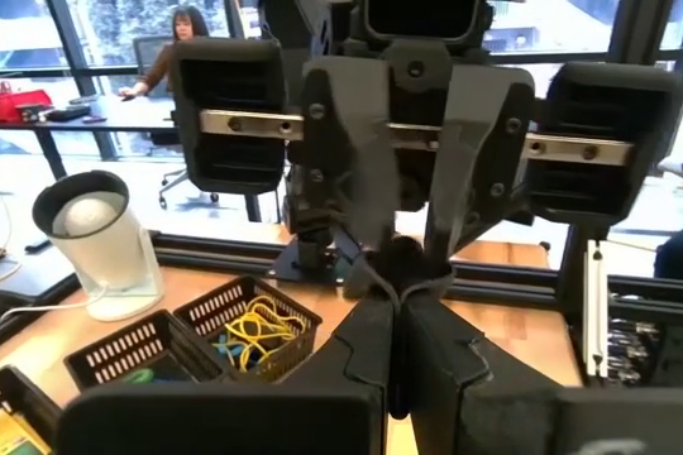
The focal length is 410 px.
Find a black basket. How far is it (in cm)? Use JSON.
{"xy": [154, 345], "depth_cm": 49.8}
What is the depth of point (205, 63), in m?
0.156
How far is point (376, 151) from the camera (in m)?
0.123
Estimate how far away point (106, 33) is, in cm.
337.6
